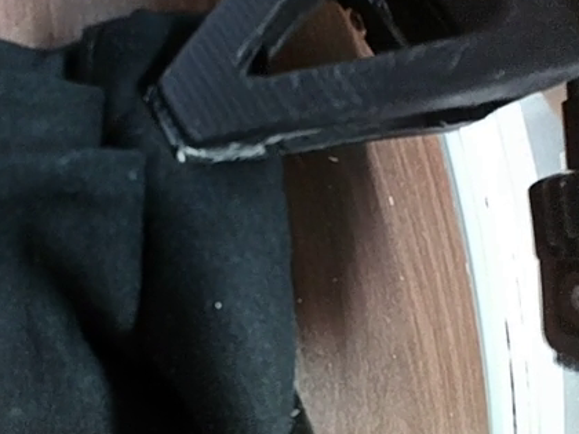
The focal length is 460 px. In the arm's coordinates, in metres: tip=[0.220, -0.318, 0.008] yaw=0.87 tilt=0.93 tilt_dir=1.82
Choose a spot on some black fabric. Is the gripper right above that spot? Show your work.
Black fabric: pixel (43, 301)
Where the gripper would land: (225, 402)
Gap right in the image: about -0.046 m
Gap up in the image: about 0.023 m
Image right, in the arm's axes = (cos(yaw), sin(yaw)) = (cos(0.87), sin(0.87)) = (0.645, 0.764)
Image up, in the arm's axes = (-sin(yaw), cos(yaw)) = (-0.764, 0.645)
Move = gap right * image right + gap up * image up = -0.046 * (0.645, 0.764) + 0.023 * (-0.764, 0.645) = (-0.047, -0.020) m
New position = tip + move = (0.220, -0.318) + (-0.047, -0.020) = (0.173, -0.338) m
Length of the move = sqrt((-0.047)^2 + (-0.020)^2) = 0.051 m
Lined up (within 0.02 m)? 0.051 >= 0.02, so no
